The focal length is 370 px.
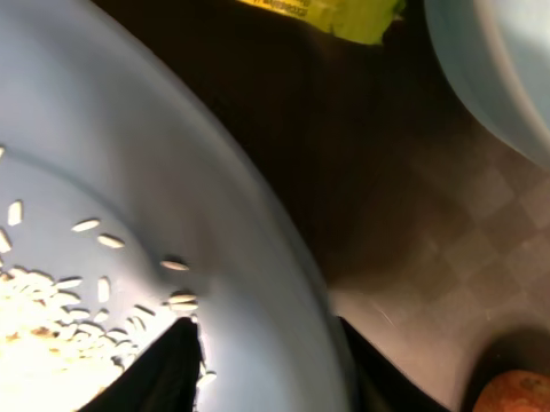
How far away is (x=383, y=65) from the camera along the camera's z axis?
0.099 metres

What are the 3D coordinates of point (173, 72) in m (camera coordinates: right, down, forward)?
(-0.028, -0.036, 0.100)

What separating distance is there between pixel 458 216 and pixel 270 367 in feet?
0.224

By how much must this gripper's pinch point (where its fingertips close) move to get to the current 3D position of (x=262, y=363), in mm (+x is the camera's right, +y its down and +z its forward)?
(2, 11, 10)

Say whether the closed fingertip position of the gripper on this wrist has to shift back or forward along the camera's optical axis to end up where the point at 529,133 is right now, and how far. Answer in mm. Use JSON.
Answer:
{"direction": "back", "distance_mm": 33}

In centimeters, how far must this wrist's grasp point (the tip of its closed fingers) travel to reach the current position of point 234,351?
1.4

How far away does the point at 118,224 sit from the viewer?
0.324 feet

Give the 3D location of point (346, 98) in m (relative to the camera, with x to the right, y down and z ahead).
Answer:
(0.019, -0.029, 0.101)

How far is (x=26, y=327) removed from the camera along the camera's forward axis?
10.4 cm

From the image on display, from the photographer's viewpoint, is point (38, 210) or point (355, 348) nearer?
point (355, 348)

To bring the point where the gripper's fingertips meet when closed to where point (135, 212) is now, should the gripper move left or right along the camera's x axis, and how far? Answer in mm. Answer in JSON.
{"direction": "left", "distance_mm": 32}

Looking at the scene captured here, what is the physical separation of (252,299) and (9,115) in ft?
0.261

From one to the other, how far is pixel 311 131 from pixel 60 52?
0.067m

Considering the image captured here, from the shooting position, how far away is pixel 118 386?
0.194 ft

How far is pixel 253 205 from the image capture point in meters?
0.104

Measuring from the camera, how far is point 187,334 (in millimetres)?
83

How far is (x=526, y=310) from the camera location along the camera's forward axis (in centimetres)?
11.4

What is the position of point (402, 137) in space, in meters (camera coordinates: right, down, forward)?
(0.035, -0.019, 0.103)

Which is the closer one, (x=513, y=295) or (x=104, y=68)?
(x=104, y=68)

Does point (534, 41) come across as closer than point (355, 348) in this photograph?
No

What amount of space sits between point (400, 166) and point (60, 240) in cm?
9.7

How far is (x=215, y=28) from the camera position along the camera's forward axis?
0.319 feet

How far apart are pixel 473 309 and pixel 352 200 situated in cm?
5.0

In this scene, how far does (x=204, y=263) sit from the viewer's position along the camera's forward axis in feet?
0.336

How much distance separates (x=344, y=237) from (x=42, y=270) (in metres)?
0.087
